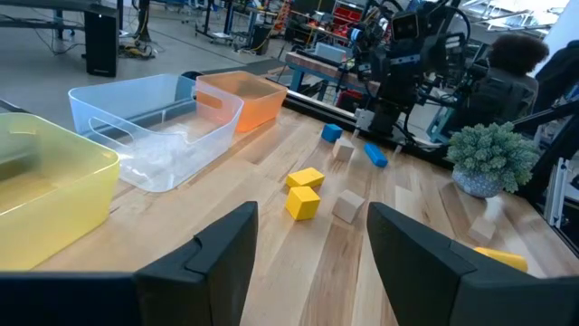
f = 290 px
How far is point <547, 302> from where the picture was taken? The distance from the camera to point <547, 302> is 4 cm.
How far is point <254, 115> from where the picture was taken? The distance from the camera to point <254, 115> is 56 cm.
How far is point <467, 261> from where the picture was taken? The distance from the camera to point <467, 261> is 6 cm.
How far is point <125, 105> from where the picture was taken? The distance from the camera to point <125, 105> is 41 cm.
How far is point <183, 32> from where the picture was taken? The distance from the camera to point <183, 32> is 531 cm.
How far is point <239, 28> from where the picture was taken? The distance from the camera to point <239, 28> is 480 cm.
